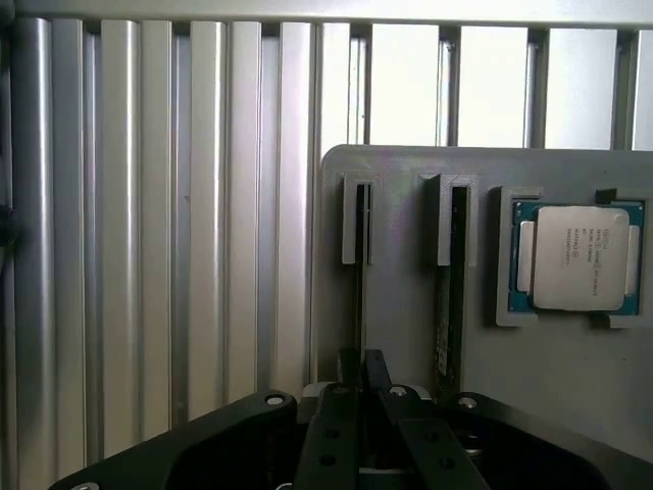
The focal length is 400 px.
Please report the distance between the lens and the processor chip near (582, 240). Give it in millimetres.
The depth of the processor chip near (582, 240) is 159mm.

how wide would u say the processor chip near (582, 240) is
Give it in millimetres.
To grasp the processor chip near (582, 240), the gripper must open about 37mm.

